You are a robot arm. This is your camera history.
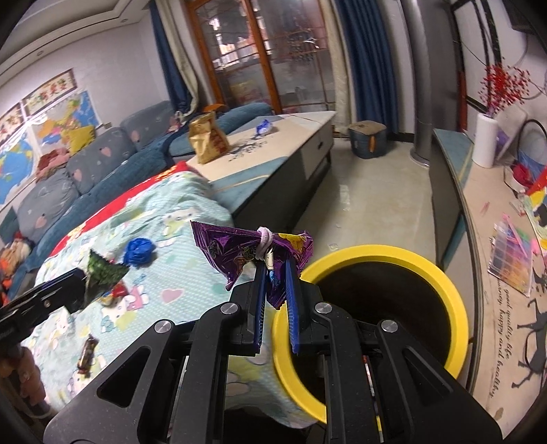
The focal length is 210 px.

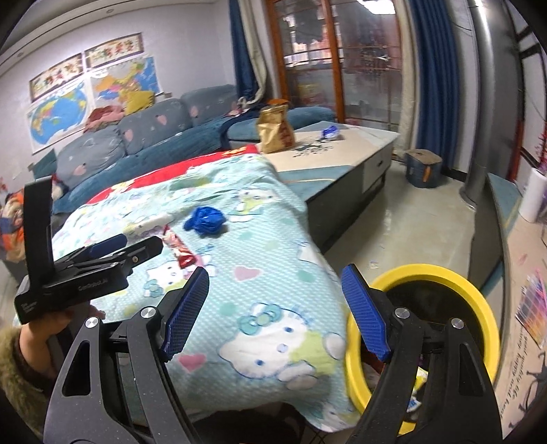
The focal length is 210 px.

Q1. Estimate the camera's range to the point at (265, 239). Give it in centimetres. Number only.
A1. 32.5

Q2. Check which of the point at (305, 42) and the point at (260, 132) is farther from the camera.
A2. point at (305, 42)

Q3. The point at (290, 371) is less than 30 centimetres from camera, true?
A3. Yep

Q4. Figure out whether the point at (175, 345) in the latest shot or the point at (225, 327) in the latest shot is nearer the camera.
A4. point at (175, 345) in the latest shot

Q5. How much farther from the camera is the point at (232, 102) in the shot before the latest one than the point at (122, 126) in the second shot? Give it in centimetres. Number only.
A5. 61.7

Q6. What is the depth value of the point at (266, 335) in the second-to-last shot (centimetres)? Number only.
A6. 22.2

